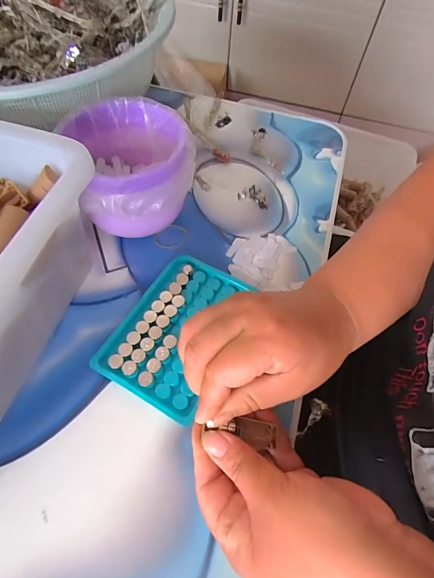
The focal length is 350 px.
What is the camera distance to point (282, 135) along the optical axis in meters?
0.444

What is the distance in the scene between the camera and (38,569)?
214mm

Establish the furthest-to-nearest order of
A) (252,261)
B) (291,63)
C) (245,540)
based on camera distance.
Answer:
(291,63) > (252,261) > (245,540)

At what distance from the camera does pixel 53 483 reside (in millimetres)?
240

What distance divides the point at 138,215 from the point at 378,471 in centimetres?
27.9

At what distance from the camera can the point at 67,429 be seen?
0.257 meters

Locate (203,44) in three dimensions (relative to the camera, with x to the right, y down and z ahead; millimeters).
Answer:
(-41, -730, 1038)

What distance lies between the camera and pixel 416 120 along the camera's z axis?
1.094m

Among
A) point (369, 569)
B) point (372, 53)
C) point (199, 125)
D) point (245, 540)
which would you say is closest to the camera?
point (369, 569)

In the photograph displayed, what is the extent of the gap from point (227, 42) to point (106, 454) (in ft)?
3.797

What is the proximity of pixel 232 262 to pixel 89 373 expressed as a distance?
161mm

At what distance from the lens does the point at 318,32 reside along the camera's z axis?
0.975m

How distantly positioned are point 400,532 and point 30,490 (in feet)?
0.749

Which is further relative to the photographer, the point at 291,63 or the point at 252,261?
the point at 291,63

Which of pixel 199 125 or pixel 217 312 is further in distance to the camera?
pixel 199 125

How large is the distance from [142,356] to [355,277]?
0.173 metres

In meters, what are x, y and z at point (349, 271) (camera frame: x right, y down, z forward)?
(0.097, -0.013, 0.253)

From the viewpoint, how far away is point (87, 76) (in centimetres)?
30.5

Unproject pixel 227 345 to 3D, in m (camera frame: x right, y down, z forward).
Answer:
(0.006, 0.033, 0.206)

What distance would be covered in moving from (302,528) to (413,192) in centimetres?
24.7

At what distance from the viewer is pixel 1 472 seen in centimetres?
24.1

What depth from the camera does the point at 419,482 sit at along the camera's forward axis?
202 millimetres

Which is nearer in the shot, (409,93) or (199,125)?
(199,125)
